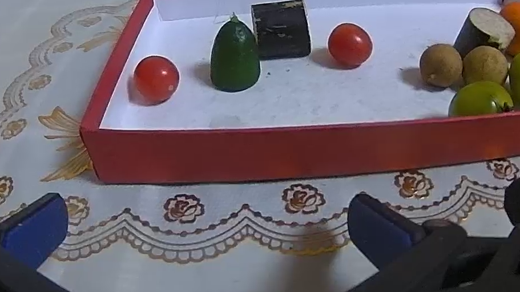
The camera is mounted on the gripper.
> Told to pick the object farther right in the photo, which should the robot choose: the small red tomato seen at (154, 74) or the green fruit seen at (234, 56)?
the green fruit
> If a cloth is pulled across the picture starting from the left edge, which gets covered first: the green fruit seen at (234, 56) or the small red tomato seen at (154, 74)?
the small red tomato
